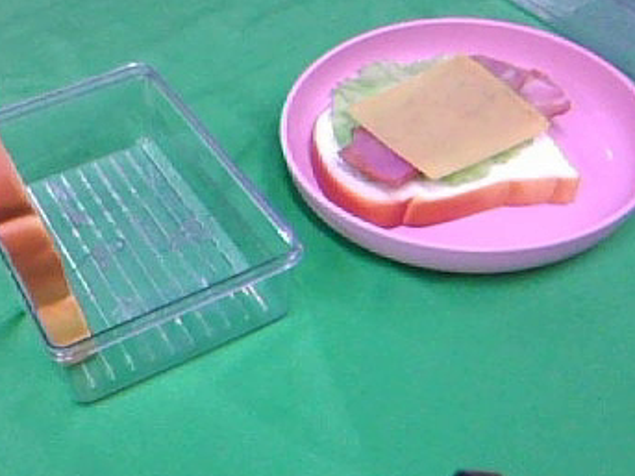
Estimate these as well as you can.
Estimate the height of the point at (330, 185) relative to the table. 0.018 m.
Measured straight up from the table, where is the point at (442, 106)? 0.036 m.
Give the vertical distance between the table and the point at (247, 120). 0.000 m.
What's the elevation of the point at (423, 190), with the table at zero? 0.025 m.
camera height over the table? 0.364 m.
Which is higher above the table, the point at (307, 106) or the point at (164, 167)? The point at (307, 106).
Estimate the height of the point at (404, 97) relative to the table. 0.035 m.
